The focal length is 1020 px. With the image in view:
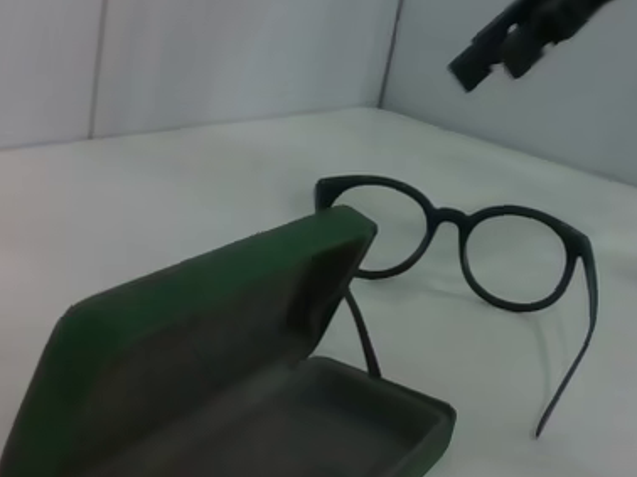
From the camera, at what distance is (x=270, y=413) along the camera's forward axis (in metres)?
0.370

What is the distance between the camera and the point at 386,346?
18.46 inches

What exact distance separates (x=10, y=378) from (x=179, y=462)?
0.091 meters

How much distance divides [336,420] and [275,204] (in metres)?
0.288

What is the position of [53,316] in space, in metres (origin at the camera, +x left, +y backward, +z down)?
(0.111, -0.440, 0.033)

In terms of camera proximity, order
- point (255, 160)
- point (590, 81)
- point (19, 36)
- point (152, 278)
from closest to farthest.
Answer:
1. point (152, 278)
2. point (19, 36)
3. point (255, 160)
4. point (590, 81)

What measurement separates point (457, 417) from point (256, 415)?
92mm

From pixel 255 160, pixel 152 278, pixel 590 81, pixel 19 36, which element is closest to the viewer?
pixel 152 278

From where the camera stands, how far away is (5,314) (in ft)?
1.419

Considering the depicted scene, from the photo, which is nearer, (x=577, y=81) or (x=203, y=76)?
(x=203, y=76)

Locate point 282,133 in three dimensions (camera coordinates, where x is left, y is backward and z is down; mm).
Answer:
(29, -822, -83)

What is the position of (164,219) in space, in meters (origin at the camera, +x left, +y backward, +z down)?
(0.085, -0.579, -0.010)

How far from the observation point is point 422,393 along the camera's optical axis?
40.2 cm

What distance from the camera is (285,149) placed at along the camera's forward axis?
0.782 metres

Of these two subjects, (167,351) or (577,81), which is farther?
(577,81)

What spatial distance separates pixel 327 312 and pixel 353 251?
0.034 meters

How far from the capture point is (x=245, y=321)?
327mm

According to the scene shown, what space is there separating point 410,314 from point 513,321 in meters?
0.058

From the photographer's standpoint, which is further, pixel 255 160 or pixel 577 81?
pixel 577 81

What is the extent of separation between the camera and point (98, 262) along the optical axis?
50.4cm

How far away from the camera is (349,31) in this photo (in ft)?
3.036

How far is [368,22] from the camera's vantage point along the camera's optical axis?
3.114 ft

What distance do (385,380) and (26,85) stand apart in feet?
1.096
